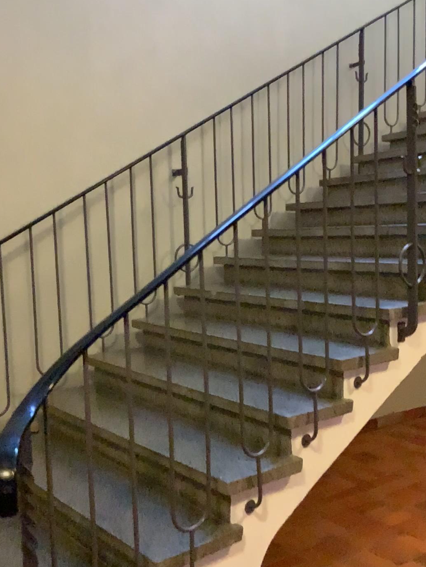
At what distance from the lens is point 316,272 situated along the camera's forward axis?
10.3ft

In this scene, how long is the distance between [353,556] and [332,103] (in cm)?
307

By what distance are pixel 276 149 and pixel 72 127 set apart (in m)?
1.51

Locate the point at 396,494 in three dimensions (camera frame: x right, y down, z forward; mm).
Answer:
(1114, 1281, 3963)

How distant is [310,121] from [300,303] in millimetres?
2158

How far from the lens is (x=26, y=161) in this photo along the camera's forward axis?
3545 millimetres

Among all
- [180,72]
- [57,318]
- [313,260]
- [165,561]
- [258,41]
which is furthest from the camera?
[258,41]

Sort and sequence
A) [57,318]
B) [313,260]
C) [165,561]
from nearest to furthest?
[165,561]
[313,260]
[57,318]

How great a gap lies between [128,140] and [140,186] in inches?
10.9

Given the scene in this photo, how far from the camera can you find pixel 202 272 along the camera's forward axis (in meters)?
4.10

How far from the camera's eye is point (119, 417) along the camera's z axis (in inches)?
118

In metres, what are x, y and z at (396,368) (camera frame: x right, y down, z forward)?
(0.77, 0.35, 2.74)

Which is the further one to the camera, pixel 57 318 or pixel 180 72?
pixel 180 72

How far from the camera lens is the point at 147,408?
2970 millimetres

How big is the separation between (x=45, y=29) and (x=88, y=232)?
111cm

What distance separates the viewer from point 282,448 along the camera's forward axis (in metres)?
2.41

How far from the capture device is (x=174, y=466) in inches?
94.0

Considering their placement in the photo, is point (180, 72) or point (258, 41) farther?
point (258, 41)

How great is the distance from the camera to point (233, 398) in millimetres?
2815

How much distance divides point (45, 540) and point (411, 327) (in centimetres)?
173

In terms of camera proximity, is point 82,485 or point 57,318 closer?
point 82,485

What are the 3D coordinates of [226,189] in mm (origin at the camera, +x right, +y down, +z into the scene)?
(92, -619, 4350)

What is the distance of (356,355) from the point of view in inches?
102
